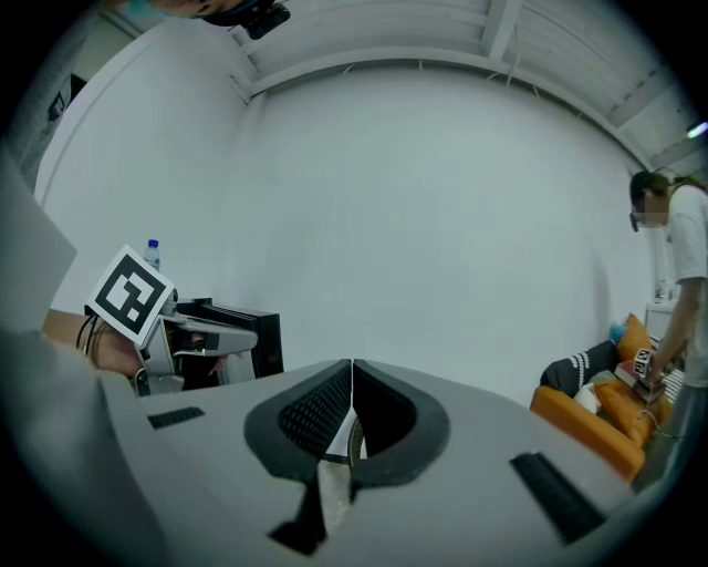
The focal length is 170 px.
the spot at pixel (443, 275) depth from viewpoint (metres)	0.64
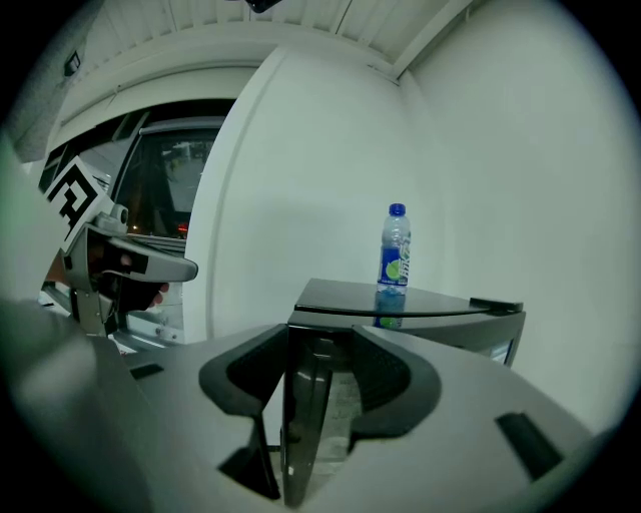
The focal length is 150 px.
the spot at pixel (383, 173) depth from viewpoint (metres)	0.64
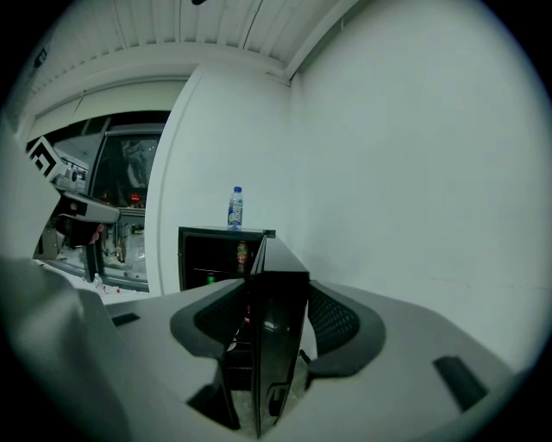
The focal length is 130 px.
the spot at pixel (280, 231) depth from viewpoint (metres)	0.98
